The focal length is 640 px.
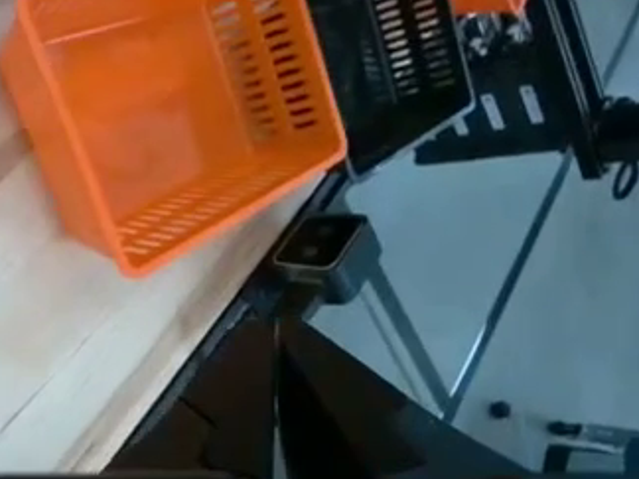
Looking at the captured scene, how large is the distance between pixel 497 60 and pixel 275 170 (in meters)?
0.46

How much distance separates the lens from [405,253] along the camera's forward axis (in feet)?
6.12

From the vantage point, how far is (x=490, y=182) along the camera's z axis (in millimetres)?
2254

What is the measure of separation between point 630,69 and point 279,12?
3949 millimetres

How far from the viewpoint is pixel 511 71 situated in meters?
0.71

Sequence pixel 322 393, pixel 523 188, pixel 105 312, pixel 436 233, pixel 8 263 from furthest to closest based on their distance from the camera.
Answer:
pixel 523 188 > pixel 436 233 > pixel 105 312 > pixel 8 263 > pixel 322 393

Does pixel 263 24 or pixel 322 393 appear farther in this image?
pixel 263 24

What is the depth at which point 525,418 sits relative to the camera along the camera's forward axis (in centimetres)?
239.9

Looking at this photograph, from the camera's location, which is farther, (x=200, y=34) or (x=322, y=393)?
(x=200, y=34)

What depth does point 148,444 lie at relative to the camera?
0.06 metres

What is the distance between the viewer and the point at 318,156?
1.097ft

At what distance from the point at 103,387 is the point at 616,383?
10.410ft

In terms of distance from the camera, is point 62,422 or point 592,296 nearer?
point 62,422

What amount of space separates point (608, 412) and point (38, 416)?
3.12m

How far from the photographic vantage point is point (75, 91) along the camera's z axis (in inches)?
11.07

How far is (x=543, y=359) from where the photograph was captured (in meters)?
2.52

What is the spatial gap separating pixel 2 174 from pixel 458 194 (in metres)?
1.93

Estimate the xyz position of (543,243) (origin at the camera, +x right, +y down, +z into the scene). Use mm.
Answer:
(818, 15, 2551)

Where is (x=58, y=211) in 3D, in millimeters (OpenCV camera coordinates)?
(-117, -12, 273)

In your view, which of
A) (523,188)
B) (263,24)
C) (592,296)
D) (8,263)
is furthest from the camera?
(592,296)

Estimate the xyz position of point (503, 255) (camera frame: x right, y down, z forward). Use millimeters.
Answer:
(614, 54, 2313)

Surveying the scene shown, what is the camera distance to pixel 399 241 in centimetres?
184.3

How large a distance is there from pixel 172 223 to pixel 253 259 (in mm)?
95
